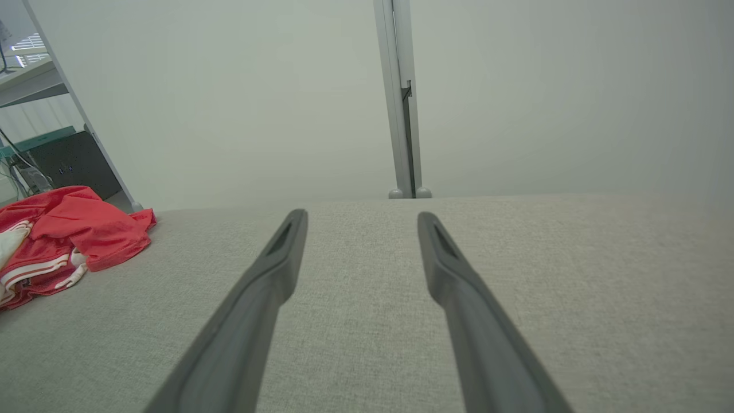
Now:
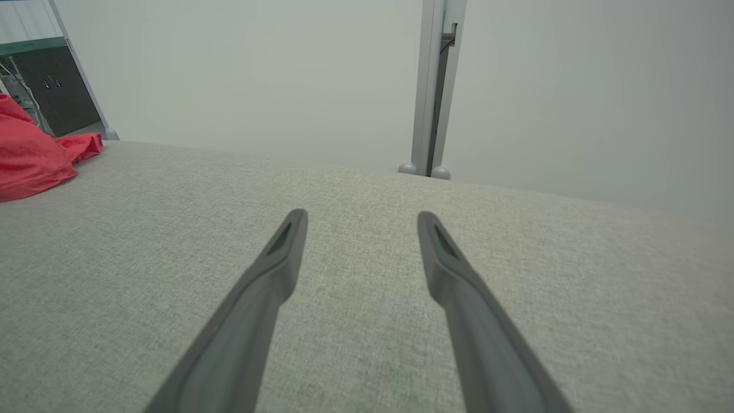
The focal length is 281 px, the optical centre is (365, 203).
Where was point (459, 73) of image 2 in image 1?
[420, 114]
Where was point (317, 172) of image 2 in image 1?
[327, 209]
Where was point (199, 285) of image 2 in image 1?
hidden
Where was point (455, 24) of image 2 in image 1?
[409, 81]
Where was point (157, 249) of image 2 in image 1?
[239, 274]
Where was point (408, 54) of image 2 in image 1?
[378, 106]
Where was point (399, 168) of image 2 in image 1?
[389, 195]
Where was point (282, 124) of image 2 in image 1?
[287, 174]
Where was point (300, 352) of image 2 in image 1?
[342, 307]
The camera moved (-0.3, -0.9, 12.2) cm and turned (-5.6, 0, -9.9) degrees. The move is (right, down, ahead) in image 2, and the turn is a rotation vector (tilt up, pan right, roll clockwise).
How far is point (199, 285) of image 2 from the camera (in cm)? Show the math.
Same point in image 1: hidden, so can't triangulate
Depth ≈ 16.7 cm
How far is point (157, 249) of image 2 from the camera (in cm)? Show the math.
Same point in image 1: (239, 274)
Lens distortion: small
Without the rotation = (239, 274) rotated by (5.6, 0, 9.9) degrees = (233, 223)
Shift in x = 233 − 157 = 76 px
Pixels from centre = 233 − 365 = -132 px
Depth = (focal length × move right − pixels from centre × move ahead) ÷ shift = (281 × (-0.3) − (-132) × 12.2) ÷ 76 = (-84.3 − (-1610.4)) ÷ 76 = 1526.1 ÷ 76 = 20.1 cm
